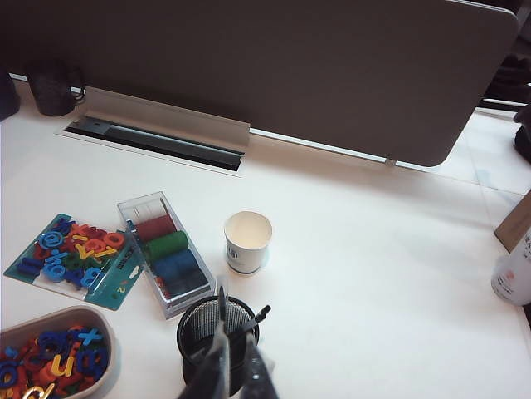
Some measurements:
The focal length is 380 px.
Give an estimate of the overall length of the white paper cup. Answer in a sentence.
I'd put the white paper cup at 3.8 in.

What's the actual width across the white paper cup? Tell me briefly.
The white paper cup: about 2.3 in.

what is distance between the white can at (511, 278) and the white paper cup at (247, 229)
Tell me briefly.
Straight line: 16.6 in.

